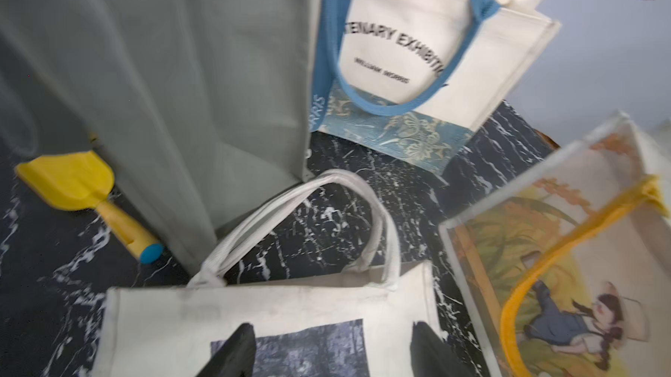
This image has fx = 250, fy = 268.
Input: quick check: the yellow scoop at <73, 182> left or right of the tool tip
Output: Left
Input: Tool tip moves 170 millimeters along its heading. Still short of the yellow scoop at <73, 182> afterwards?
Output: Yes
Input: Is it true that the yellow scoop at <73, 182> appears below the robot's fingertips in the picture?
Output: No
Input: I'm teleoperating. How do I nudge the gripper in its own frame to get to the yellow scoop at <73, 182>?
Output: 318 millimeters to the left, 37 millimeters down, 216 millimeters forward
